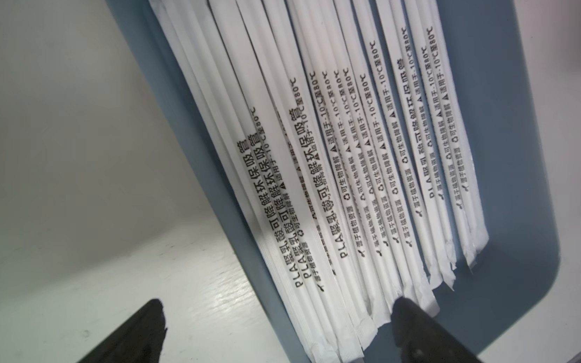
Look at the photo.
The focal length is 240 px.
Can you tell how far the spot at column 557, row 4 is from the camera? In camera coordinates, the spot at column 557, row 4 has a depth of 7.5 inches.
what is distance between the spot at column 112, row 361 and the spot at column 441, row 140 The spot at column 441, row 140 lies at a distance from the spot at column 112, row 361 of about 7.9 inches.
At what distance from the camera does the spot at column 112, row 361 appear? Measured from the camera, the spot at column 112, row 361 is 2.5 inches away.
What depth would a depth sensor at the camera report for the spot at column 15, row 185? Seen from the camera, the spot at column 15, row 185 lies at a depth of 4.3 inches.
